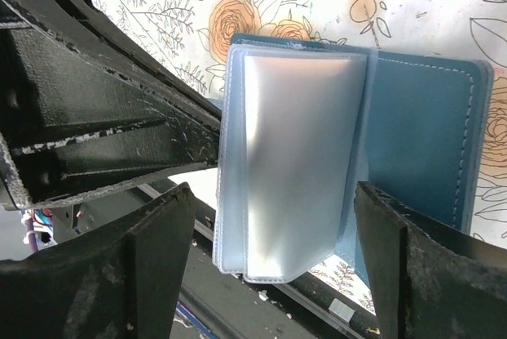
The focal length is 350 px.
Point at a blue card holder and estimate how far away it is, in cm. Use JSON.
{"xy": [363, 114], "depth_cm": 13.9}
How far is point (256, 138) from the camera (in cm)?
13.0
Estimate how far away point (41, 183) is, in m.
0.126
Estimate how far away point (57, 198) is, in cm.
12.7
